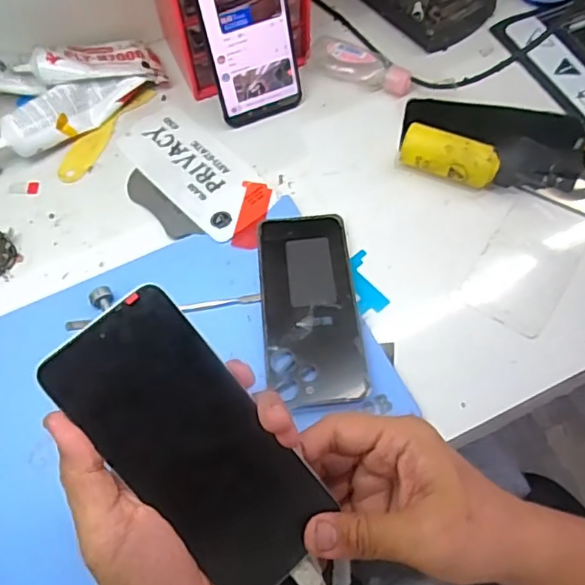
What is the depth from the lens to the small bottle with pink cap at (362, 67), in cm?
55.6
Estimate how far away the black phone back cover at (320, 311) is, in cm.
44.2
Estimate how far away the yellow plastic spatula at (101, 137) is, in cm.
54.2
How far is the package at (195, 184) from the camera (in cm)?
51.3
